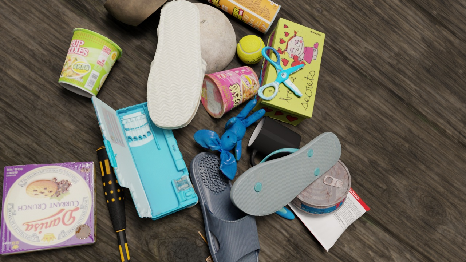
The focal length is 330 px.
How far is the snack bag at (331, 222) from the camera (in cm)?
72.6
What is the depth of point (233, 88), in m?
0.67
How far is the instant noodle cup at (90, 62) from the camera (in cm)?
65.2
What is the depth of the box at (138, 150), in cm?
62.0
